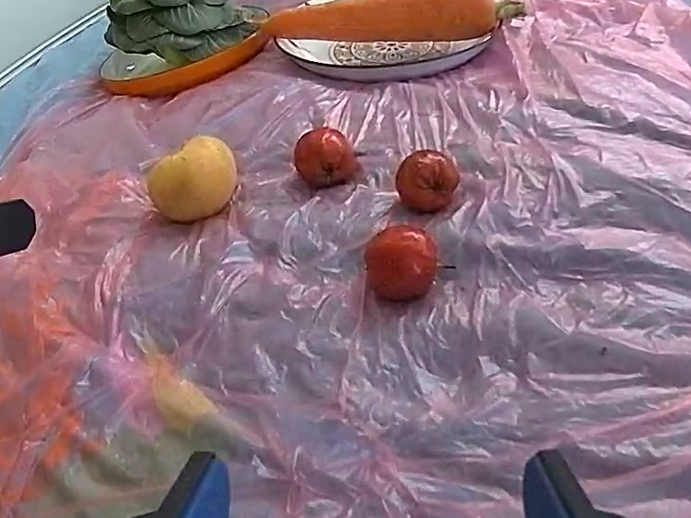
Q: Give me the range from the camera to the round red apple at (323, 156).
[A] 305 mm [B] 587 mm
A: [A] 305 mm
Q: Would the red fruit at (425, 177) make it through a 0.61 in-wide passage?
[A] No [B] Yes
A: [A] No
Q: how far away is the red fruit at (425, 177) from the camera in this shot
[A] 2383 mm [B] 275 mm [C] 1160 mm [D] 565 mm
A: [B] 275 mm
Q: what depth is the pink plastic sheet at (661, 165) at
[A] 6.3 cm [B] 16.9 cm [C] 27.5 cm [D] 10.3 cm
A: [C] 27.5 cm
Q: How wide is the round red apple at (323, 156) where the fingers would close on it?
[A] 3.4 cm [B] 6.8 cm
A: [A] 3.4 cm
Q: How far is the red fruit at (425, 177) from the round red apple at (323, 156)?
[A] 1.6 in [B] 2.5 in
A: [B] 2.5 in
